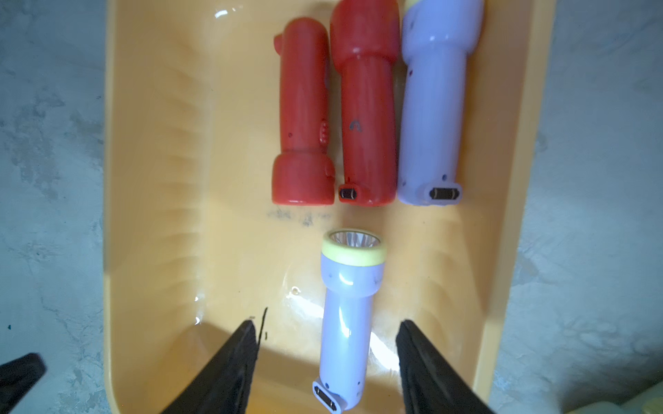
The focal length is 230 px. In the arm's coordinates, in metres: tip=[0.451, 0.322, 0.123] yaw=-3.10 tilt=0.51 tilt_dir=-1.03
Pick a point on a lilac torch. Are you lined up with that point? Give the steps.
Lilac torch: pixel (348, 315)
Where the gripper would land: (351, 287)
Offset right in the image ≈ -0.003 m
Offset up in the image ≈ -0.019 m
Image right, in the arm's axes = (cos(yaw), sin(yaw)) = (cos(-3.10), sin(-3.10)) = (-0.999, -0.042)
Image up, in the arm's axes = (-sin(yaw), cos(yaw)) = (0.042, -0.999)
Move = offset right × image right + offset up × image up = -0.003 × (-0.999, -0.042) + (-0.019) × (0.042, -0.999) = (0.002, 0.019) m
Target = tip + move = (0.451, 0.322) + (0.002, 0.019) = (0.453, 0.341) m
Length of the move = √(0.002² + 0.019²) = 0.019 m
Lined up (within 0.02 m)? 0.019 < 0.02, so yes
